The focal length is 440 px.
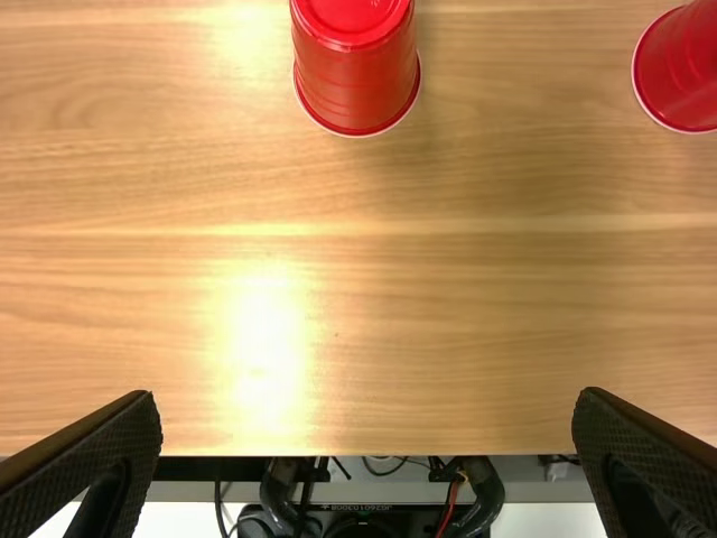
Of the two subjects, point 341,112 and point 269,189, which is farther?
point 269,189

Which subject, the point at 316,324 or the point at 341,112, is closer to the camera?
the point at 341,112

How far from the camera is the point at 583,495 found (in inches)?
14.02

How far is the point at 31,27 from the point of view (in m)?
0.330

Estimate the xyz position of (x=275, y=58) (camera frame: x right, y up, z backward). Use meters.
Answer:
(-0.066, 0.158, -0.331)

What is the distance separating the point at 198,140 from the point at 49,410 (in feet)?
0.805

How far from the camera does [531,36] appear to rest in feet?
1.078

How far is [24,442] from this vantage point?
0.346m

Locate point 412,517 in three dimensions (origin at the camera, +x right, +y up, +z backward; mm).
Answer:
(40, -200, -348)

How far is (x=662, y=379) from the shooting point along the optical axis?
0.340 metres

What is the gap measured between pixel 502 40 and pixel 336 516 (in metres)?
0.391

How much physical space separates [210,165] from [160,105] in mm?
59

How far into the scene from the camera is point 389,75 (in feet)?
0.858

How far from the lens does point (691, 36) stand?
0.925 ft

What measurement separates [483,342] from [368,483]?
15.4cm

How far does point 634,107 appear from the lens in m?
0.330

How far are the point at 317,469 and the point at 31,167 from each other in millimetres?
331

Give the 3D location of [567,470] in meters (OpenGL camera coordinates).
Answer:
(0.170, -0.169, -0.360)

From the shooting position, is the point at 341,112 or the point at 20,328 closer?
the point at 341,112

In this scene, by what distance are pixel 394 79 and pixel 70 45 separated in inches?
10.08

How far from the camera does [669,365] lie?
0.340 meters
